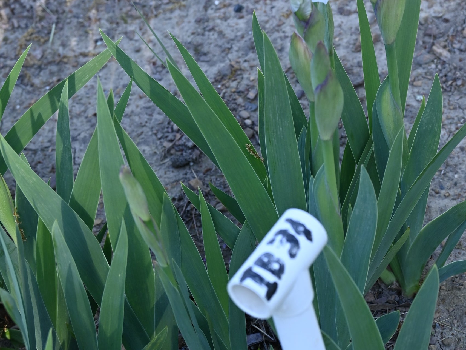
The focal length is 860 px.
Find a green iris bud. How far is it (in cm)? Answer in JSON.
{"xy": [325, 94], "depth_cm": 50.6}
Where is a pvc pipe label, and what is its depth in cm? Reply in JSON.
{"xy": [278, 263], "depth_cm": 42.8}
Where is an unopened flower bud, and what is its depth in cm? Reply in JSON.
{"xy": [143, 215], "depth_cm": 49.7}
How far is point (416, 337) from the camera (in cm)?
52.3
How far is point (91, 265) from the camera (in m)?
0.637
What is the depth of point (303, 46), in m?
0.537
